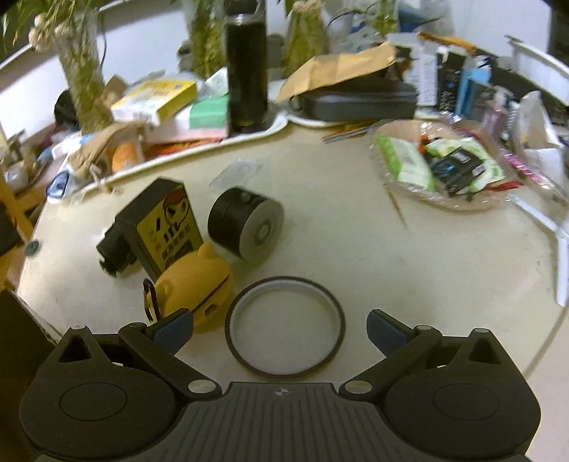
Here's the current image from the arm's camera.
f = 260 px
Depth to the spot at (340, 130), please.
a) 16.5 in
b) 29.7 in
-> a)
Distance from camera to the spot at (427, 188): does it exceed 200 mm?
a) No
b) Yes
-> b)
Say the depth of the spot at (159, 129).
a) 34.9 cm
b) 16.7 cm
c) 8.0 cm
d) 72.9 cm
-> a)
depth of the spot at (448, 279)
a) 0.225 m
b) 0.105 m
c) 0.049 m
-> a)
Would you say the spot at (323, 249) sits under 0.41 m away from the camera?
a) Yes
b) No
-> a)
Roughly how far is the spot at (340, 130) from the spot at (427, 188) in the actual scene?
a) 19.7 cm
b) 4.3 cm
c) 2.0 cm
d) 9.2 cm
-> a)
